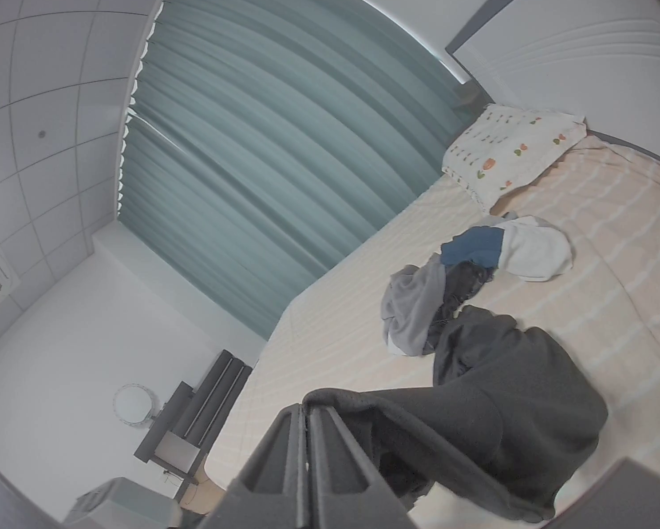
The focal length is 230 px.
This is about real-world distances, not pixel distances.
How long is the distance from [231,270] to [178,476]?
2.53 metres

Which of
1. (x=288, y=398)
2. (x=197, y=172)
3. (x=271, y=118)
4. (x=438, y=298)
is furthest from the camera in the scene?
(x=197, y=172)

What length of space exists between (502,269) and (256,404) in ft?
3.83

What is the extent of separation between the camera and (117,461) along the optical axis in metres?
1.27

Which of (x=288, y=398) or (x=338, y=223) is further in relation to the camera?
(x=338, y=223)

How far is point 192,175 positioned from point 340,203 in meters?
1.39

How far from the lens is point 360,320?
0.86m

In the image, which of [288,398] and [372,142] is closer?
[288,398]

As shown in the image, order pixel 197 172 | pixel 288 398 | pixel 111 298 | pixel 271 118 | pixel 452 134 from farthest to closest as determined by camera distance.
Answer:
pixel 111 298 > pixel 197 172 > pixel 271 118 > pixel 452 134 > pixel 288 398

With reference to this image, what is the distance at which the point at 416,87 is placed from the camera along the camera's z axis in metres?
1.20

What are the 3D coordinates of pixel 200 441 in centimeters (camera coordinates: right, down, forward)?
(-138.5, 194.7, 184.2)

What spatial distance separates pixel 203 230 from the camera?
86.78 inches

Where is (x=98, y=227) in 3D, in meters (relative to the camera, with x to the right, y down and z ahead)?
(-3.056, -0.577, 2.143)

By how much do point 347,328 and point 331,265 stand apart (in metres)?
1.21

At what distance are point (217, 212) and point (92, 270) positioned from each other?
218.5 centimetres

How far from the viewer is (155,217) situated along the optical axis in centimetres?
225.1

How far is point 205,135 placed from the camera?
1.61m

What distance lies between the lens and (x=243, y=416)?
3.262ft

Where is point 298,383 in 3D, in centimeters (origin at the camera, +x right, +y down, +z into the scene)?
(-12.1, 48.6, 85.8)

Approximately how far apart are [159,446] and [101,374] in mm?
1088

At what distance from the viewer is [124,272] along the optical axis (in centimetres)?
230.7

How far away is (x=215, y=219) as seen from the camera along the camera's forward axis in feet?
6.83

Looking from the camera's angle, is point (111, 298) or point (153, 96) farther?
point (111, 298)
